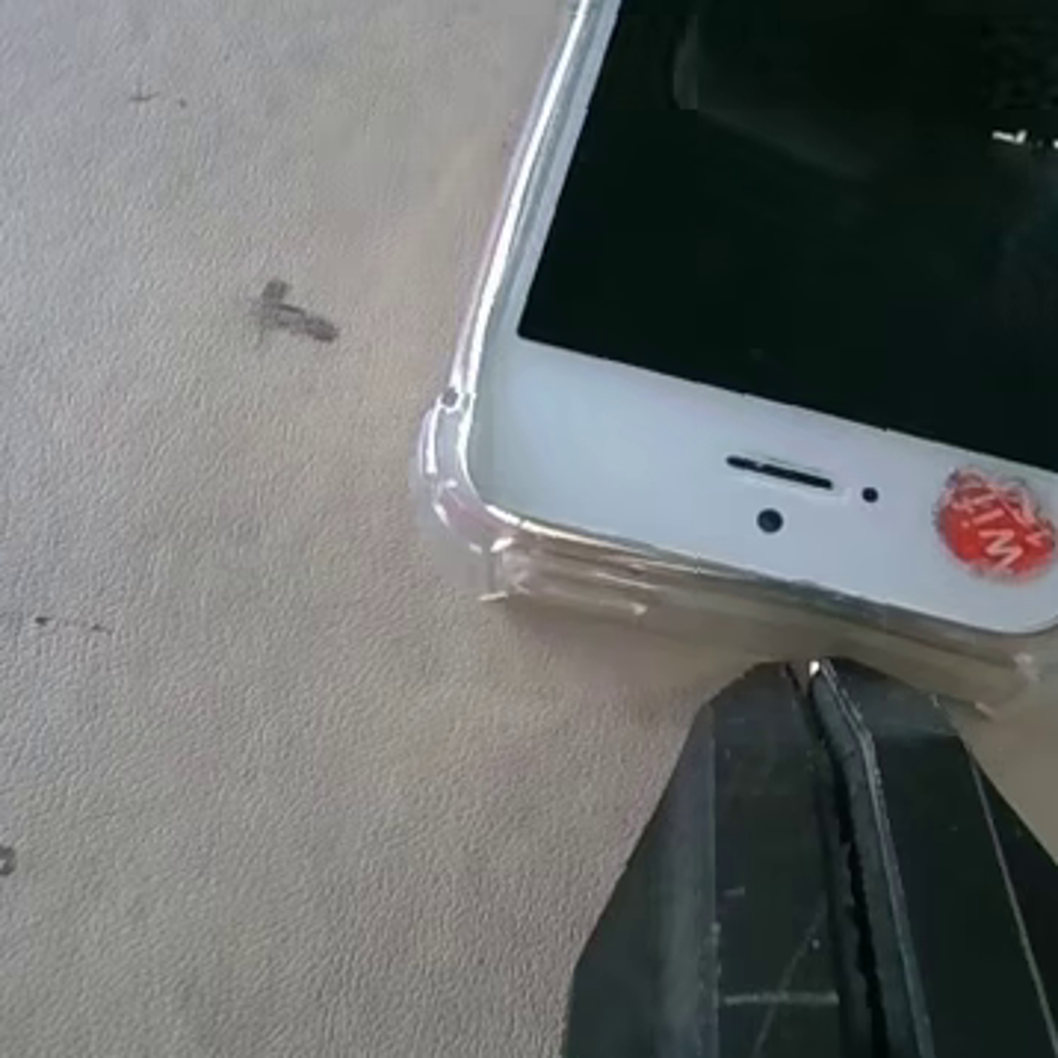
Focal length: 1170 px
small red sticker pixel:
<1000, 527>
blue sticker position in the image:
no blue sticker visible
